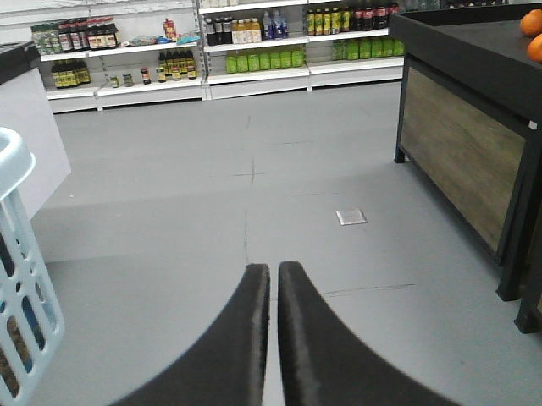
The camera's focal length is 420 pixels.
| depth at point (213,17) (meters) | 3.71 |
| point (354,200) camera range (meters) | 2.00 |
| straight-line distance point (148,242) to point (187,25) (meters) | 2.68 |
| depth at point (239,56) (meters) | 3.78 |
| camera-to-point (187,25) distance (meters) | 3.86 |
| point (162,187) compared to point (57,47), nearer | point (162,187) |
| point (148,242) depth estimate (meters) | 1.84 |
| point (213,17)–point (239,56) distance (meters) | 0.39 |
